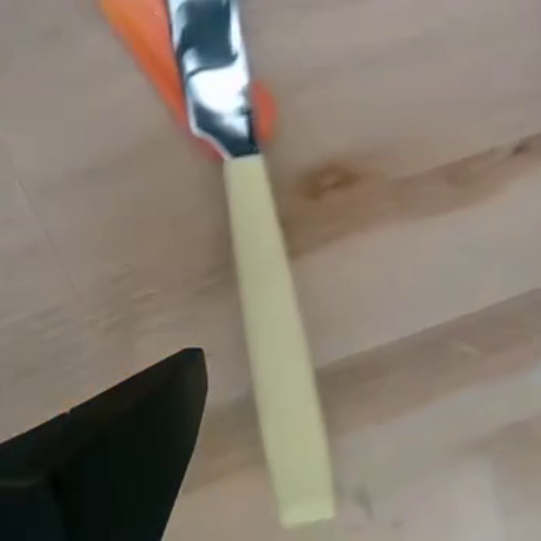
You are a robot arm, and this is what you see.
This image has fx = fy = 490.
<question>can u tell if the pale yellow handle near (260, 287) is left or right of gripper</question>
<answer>left</answer>
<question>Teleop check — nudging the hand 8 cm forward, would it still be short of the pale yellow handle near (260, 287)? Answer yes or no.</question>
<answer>no</answer>
